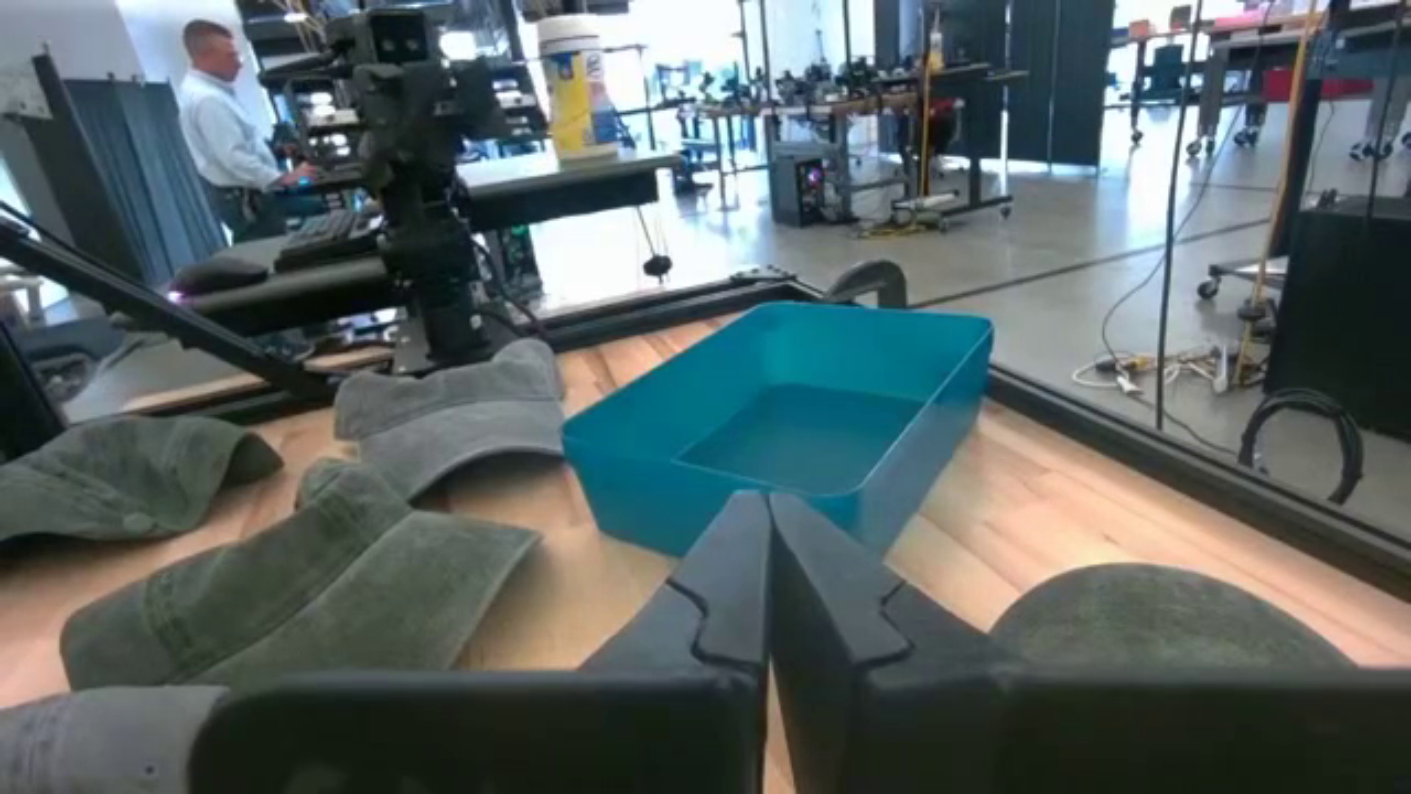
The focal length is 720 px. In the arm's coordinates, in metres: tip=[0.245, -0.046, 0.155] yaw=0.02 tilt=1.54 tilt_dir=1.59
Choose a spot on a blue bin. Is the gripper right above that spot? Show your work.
Blue bin: at (816, 406)
Where the gripper would land: below the image
Gap right in the image ≈ 0.060 m
Gap up in the image ≈ 0.414 m
Image right, in the arm's axes = (cos(yaw), sin(yaw)) = (cos(0.02), sin(0.02)) = (1.000, 0.020)
Image up, in the arm's axes = (-sin(yaw), cos(yaw)) = (-0.020, 1.000)
Move = gap right × image right + gap up × image up = 0.060 × (1.000, 0.020) + 0.414 × (-0.020, 1.000) = (0.052, 0.415) m
Goal = tip + move = (0.245, -0.046) + (0.052, 0.415) = (0.297, 0.369) m
Distance to move = √(0.052² + 0.415²) = 0.418 m
Lined up (within 0.02 m)? 0.418 ≥ 0.02, so no
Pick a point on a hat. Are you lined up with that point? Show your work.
Hat: at (453, 417)
Where the gripper would land: below the image
Gap right in the image ≈ -0.201 m
Gap up in the image ≈ 0.367 m
Image right, in the arm's axes = (cos(yaw), sin(yaw)) = (cos(0.02), sin(0.02)) = (1.000, 0.020)
Image up, in the arm's axes = (-sin(yaw), cos(yaw)) = (-0.020, 1.000)
Move = gap right × image right + gap up × image up = -0.201 × (1.000, 0.020) + 0.367 × (-0.020, 1.000) = (-0.208, 0.363) m
Goal = tip + move = (0.245, -0.046) + (-0.208, 0.363) = (0.037, 0.317) m
Distance to move = √((-0.208)² + 0.363²) = 0.418 m
Lined up (within 0.02 m)? 0.418 ≥ 0.02, so no
